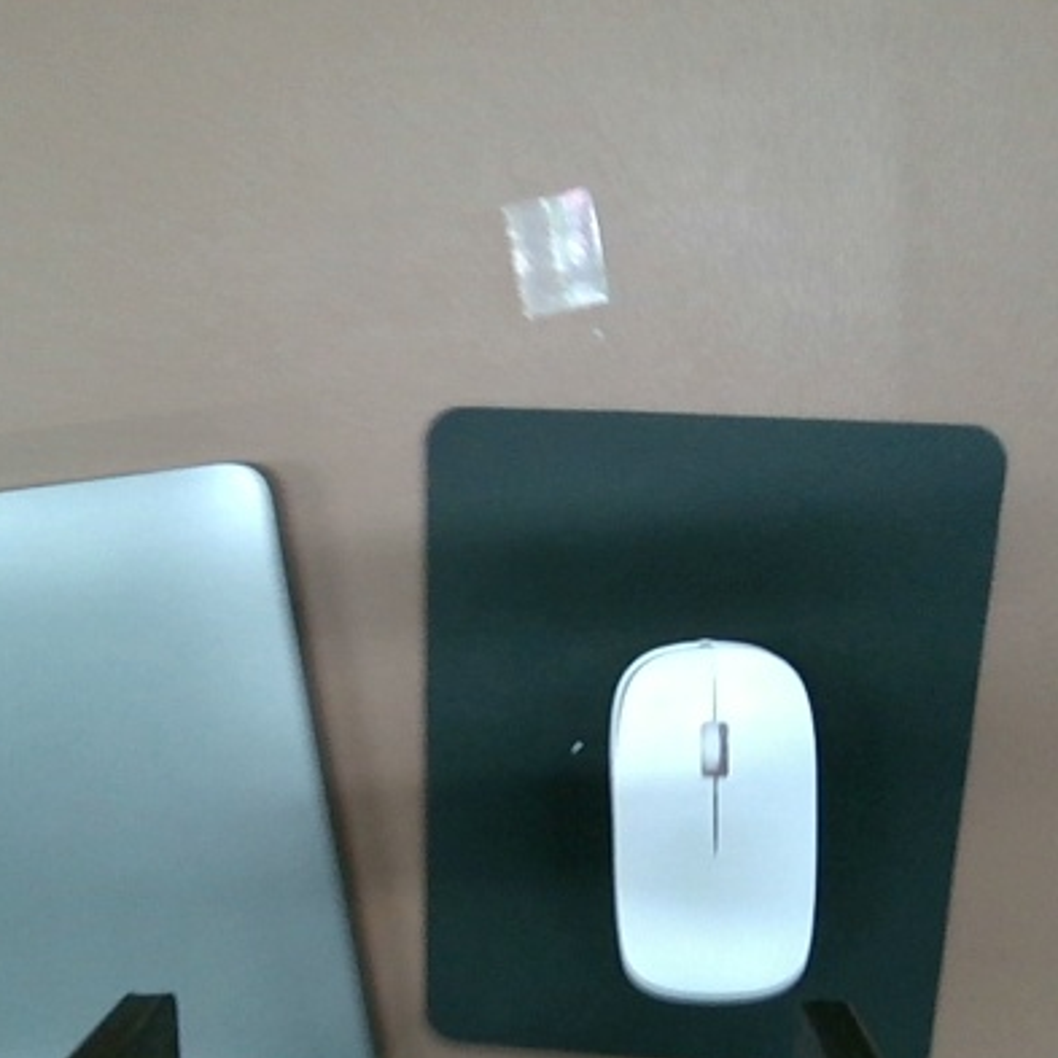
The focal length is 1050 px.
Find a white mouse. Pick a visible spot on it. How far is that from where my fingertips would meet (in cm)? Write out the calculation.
Where the fingertips would meet: pixel (489, 1022), depth ≈ 16.4 cm
White mouse: pixel (712, 712), depth ≈ 29.3 cm
Forward = object depth - fingertip depth = 29.3 - 16.4 = 12.9 cm
Right of the fingertips ≈ 5.4 cm
Down from the fingertips ≈ -3.9 cm
Straight-line distance = √(forward² + right² + down²) = √(12.9² + 5.4² + (-3.9)²) = 14.5 cm
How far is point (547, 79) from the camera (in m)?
0.275
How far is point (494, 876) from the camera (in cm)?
32.8
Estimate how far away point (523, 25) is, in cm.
27.3
